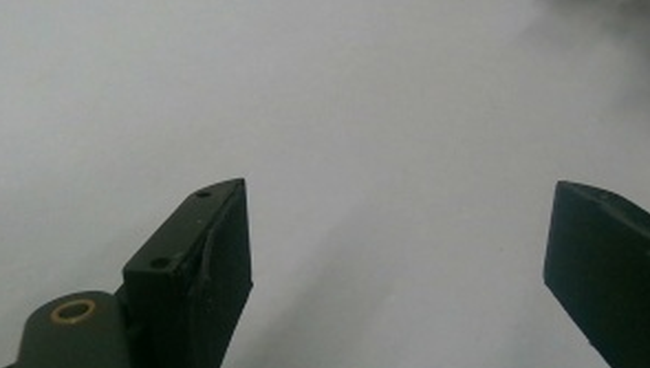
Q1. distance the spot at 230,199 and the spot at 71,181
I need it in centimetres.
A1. 9.1 centimetres

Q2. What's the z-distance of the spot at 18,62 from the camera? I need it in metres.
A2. 0.182 metres

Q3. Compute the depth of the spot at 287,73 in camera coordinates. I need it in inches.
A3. 8.2 inches

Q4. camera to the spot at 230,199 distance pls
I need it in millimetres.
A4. 91 millimetres

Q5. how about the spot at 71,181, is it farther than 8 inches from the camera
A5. no

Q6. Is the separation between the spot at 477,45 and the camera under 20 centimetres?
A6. no

